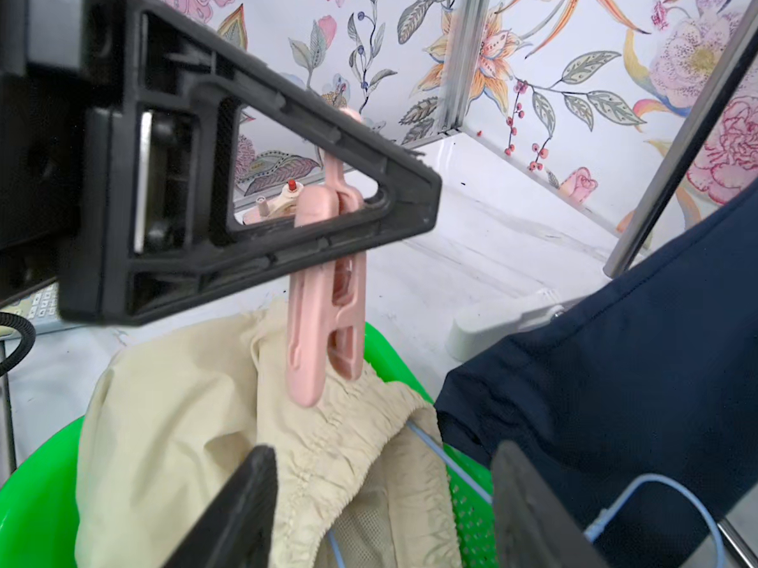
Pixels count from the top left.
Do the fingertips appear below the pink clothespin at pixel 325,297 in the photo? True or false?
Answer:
True.
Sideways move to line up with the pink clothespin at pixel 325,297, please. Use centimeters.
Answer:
About 1.7 cm left, I think.
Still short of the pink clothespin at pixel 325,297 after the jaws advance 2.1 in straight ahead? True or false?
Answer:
False
